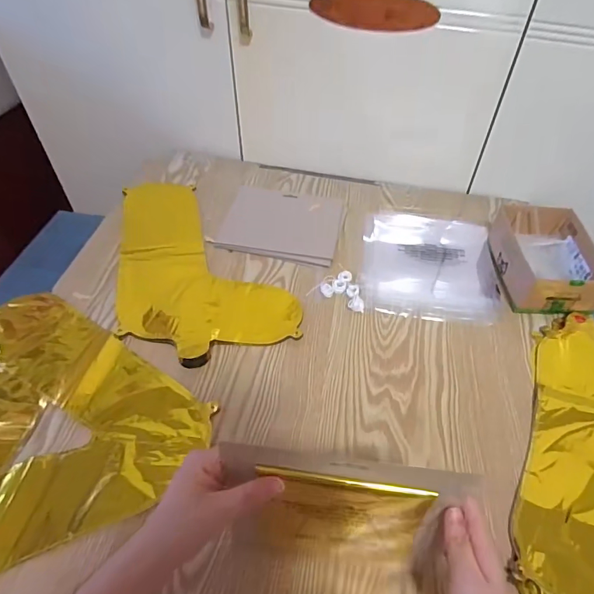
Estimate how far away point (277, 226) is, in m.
0.716
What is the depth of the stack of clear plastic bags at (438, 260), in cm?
69.4
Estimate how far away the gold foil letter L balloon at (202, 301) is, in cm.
63.6
